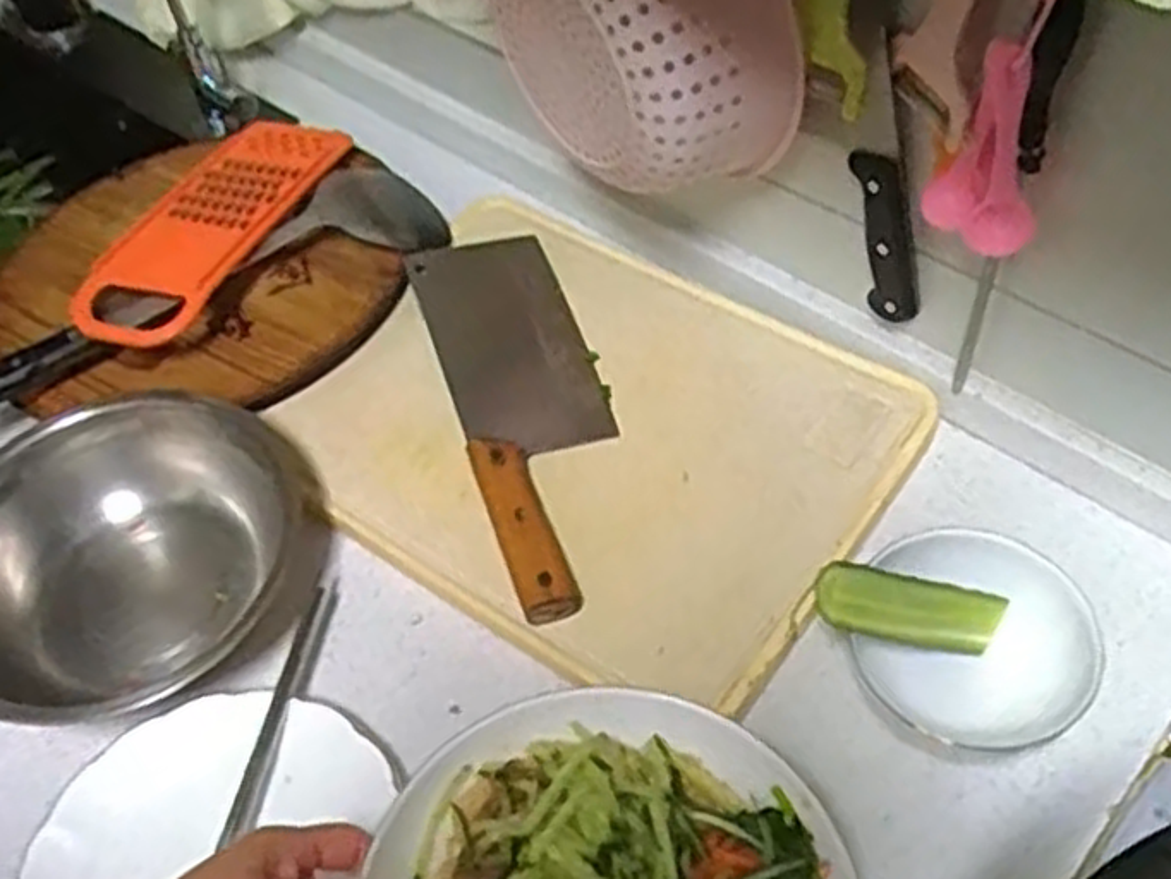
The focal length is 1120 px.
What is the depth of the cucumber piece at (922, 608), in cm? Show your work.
Edge pixels: (813, 585), (998, 627)
Physical size ≈ 9.5 cm
Size in the image = √((998 - 813)² + (627 - 585)²) = 190 px
Distance from the camera = focal length × physical size / size in the image = 1120 × 9.5 / 190 = 56.0 cm
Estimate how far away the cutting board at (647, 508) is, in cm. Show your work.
Edge pixels: (277, 404), (739, 715)
Physical size ≈ 34.1 cm
Size in the image = √((739 - 277)² + (715 - 404)²) = 557 px
Distance from the camera = focal length × physical size / size in the image = 1120 × 34.1 / 557 = 68.6 cm
